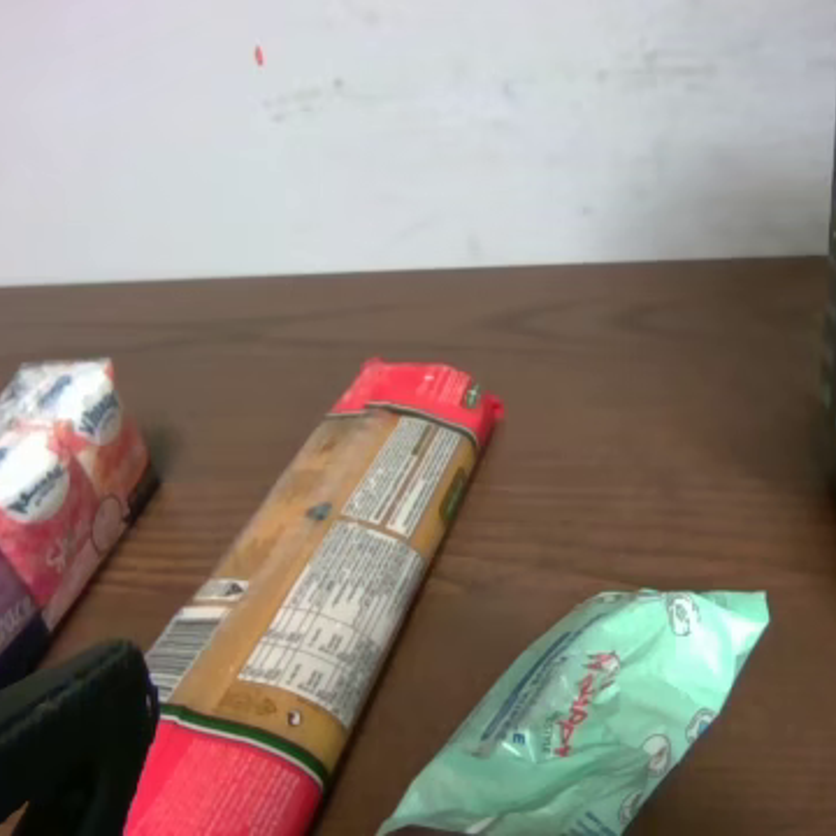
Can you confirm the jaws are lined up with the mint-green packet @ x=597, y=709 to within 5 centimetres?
no

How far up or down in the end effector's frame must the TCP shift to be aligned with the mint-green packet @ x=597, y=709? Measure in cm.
down 10.4

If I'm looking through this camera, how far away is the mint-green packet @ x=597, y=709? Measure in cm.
22.4

